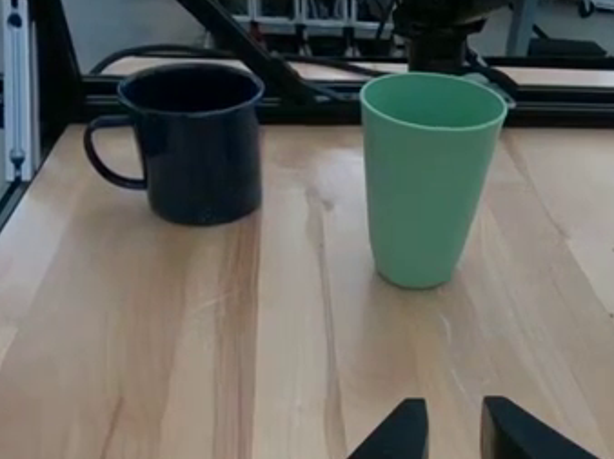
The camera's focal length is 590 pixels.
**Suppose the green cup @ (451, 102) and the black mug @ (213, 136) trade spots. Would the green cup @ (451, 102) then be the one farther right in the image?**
No

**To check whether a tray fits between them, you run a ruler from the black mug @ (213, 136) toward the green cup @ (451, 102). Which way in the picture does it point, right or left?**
Right

